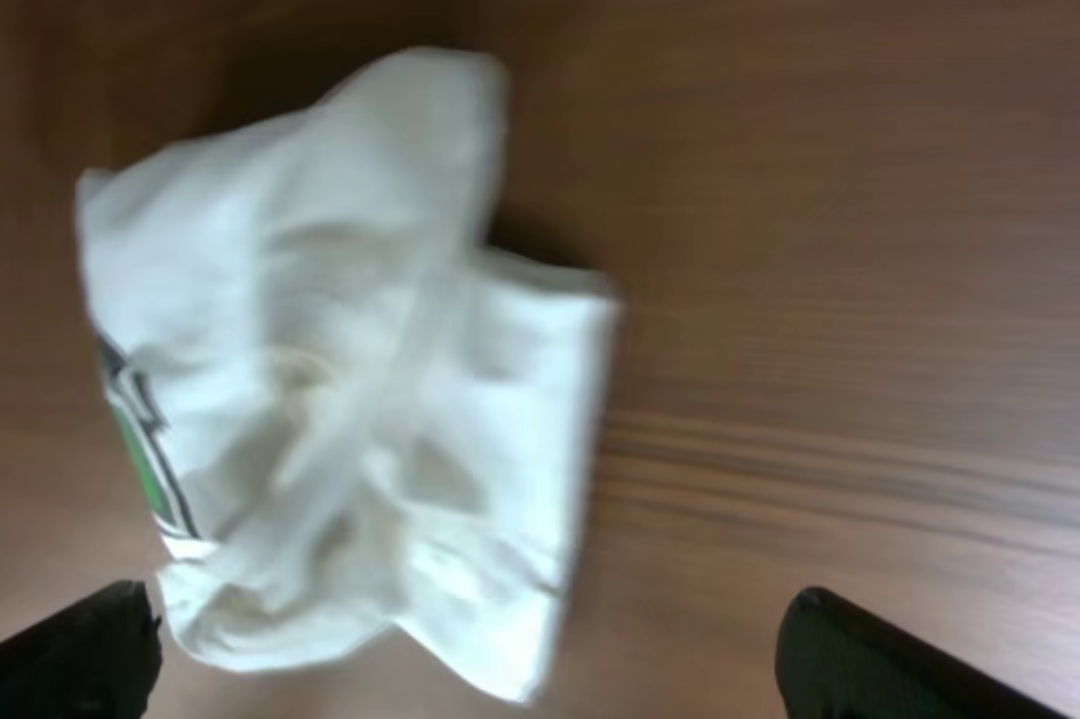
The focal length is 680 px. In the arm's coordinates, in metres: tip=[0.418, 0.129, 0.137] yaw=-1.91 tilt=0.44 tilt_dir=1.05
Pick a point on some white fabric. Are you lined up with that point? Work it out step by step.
White fabric: pixel (356, 373)
Going straight down, the gripper lands at: (660, 340)
Offset right in the picture ≈ -0.095 m
Offset up in the picture ≈ -0.016 m
Picture right, in the arm's axes = (cos(yaw), sin(yaw)) = (cos(-1.91), sin(-1.91)) = (-0.333, -0.943)
Picture up, in the arm's axes = (-sin(yaw), cos(yaw)) = (0.943, -0.333)
Move = offset right × picture right + offset up × picture up = -0.095 × (-0.333, -0.943) + (-0.016) × (0.943, -0.333) = (0.017, 0.095) m
Goal = tip + move = (0.418, 0.129) + (0.017, 0.095) = (0.435, 0.224) m
Length of the move = √(0.017² + 0.095²) = 0.097 m
Lined up (within 0.02 m)? 0.097 ≥ 0.02, so no
